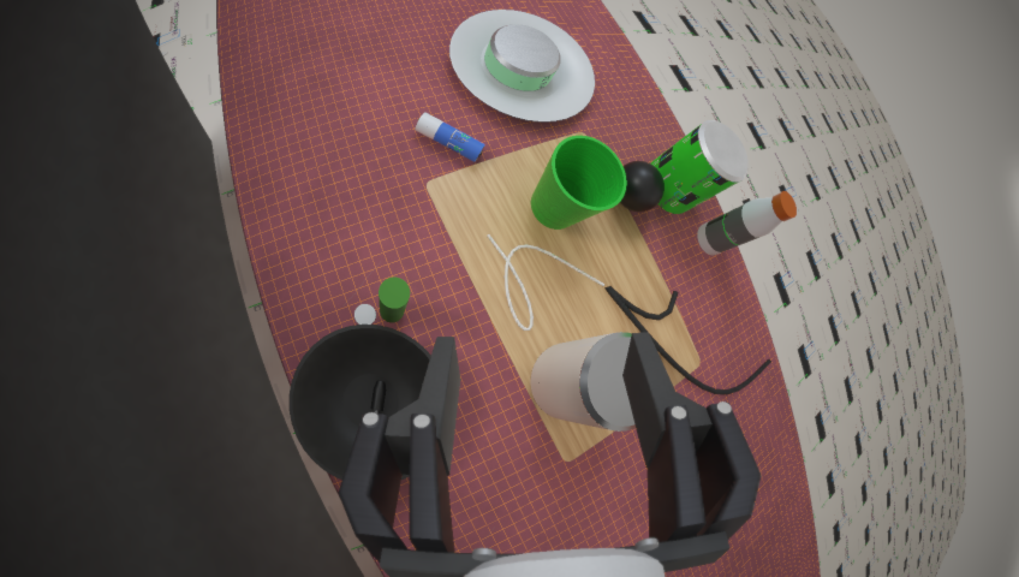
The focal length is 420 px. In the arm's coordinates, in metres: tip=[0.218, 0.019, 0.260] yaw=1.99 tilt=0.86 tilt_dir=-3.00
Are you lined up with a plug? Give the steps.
Plug: pixel (379, 397)
Where the gripper would land if lowered straight down: (447, 367)
Offset right in the picture: about -0.060 m
Offset up in the picture: about -0.027 m
Picture right, in the arm's axes = (cos(yaw), sin(yaw)) = (cos(1.99), sin(1.99)) = (-0.407, 0.913)
Picture up, in the arm's axes = (-sin(yaw), cos(yaw)) = (-0.913, -0.407)
Move = offset right * picture right + offset up * picture up = -0.060 * (-0.407, 0.913) + (-0.027) * (-0.913, -0.407) = (0.049, -0.044) m
New position = tip + move = (0.218, 0.019) + (0.049, -0.044) = (0.267, -0.025) m
Length of the move = sqrt(0.049^2 + (-0.044)^2) = 0.066 m
Lined up (within 0.02 m)? 0.066 >= 0.02, so no
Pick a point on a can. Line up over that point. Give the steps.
Can: pixel (585, 382)
Where the gripper would land if lowered straight down: (447, 367)
Offset right in the picture: about 0.079 m
Offset up in the picture: about -0.013 m
Picture right, in the arm's axes = (cos(yaw), sin(yaw)) = (cos(1.99), sin(1.99)) = (-0.407, 0.913)
Picture up, in the arm's axes = (-sin(yaw), cos(yaw)) = (-0.913, -0.407)
Move = offset right * picture right + offset up * picture up = 0.079 * (-0.407, 0.913) + (-0.013) * (-0.913, -0.407) = (-0.020, 0.077) m
New position = tip + move = (0.218, 0.019) + (-0.020, 0.077) = (0.198, 0.096) m
Length of the move = sqrt((-0.020)^2 + 0.077^2) = 0.080 m
Lined up already (within 0.02 m)? 0.080 >= 0.02, so no
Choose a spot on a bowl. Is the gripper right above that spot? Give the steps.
Bowl: pixel (349, 387)
Where the gripper would land if lowered straight down: (447, 367)
Offset right in the picture: about -0.087 m
Offset up in the picture: about -0.020 m
Picture right, in the arm's axes = (cos(yaw), sin(yaw)) = (cos(1.99), sin(1.99)) = (-0.407, 0.913)
Picture up, in the arm's axes = (-sin(yaw), cos(yaw)) = (-0.913, -0.407)
Move = offset right * picture right + offset up * picture up = -0.087 * (-0.407, 0.913) + (-0.020) * (-0.913, -0.407) = (0.054, -0.071) m
New position = tip + move = (0.218, 0.019) + (0.054, -0.071) = (0.272, -0.052) m
Length of the move = sqrt(0.054^2 + (-0.071)^2) = 0.089 m
Lined up (within 0.02 m)? 0.089 >= 0.02, so no
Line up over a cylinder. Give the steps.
Cylinder: pixel (393, 298)
Where the gripper would land if lowered straight down: (447, 367)
Offset right in the picture: about -0.051 m
Offset up in the picture: about 0.045 m
Picture right, in the arm's axes = (cos(yaw), sin(yaw)) = (cos(1.99), sin(1.99)) = (-0.407, 0.913)
Picture up, in the arm's axes = (-sin(yaw), cos(yaw)) = (-0.913, -0.407)
Move = offset right * picture right + offset up * picture up = -0.051 * (-0.407, 0.913) + 0.045 * (-0.913, -0.407) = (-0.020, -0.065) m
New position = tip + move = (0.218, 0.019) + (-0.020, -0.065) = (0.198, -0.046) m
Length of the move = sqrt((-0.020)^2 + (-0.065)^2) = 0.068 m
Lined up already (within 0.02 m)? 0.068 >= 0.02, so no
